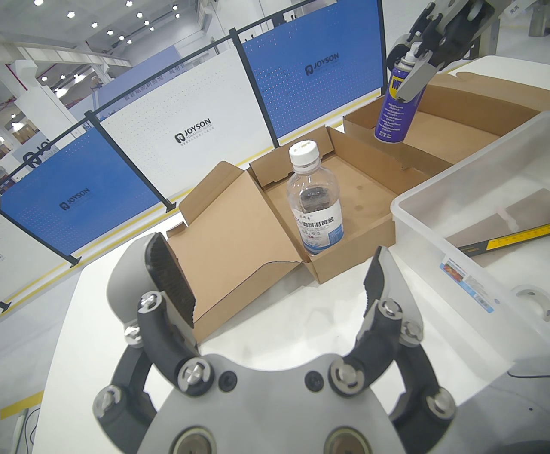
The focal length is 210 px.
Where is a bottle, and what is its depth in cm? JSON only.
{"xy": [312, 189], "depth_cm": 23.5}
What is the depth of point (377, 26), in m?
1.943
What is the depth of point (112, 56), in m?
2.739
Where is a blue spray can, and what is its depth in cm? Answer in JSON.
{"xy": [396, 117], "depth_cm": 26.1}
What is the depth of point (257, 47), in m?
1.843
